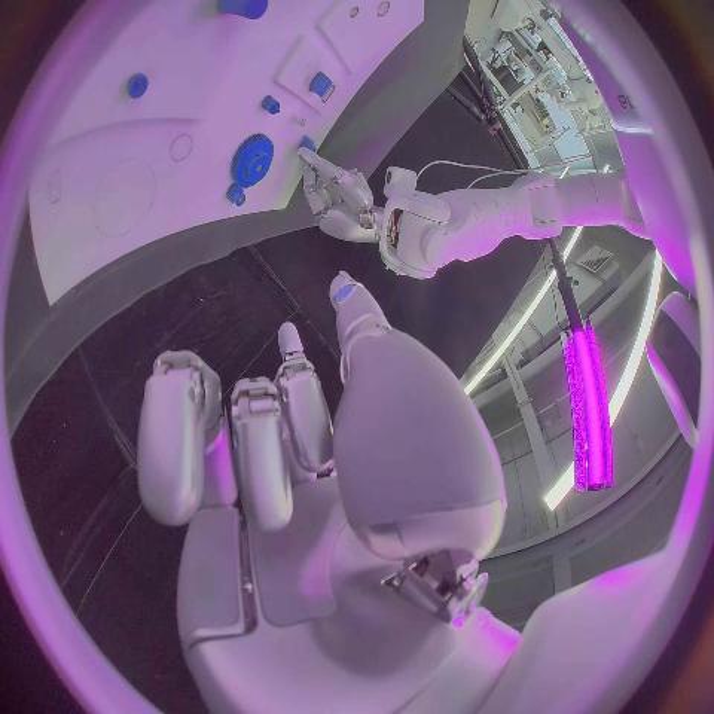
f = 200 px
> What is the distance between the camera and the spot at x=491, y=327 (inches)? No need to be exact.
46 in
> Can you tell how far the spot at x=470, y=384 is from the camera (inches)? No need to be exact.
90 in
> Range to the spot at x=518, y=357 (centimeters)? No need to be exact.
247 cm
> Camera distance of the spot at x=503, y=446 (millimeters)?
2253 mm
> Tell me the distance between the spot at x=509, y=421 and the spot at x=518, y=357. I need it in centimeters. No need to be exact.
86 cm
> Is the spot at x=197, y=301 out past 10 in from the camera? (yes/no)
yes
